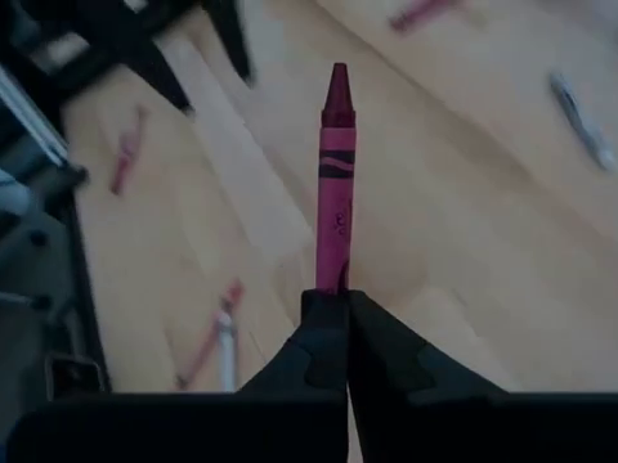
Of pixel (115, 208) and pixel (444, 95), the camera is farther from pixel (115, 208).
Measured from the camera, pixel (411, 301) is 26.3 centimetres away.
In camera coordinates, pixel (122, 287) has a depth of 36.2 centimetres.
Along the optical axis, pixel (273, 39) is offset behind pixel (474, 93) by 13.5 centimetres.
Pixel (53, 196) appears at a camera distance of 45.7 centimetres.
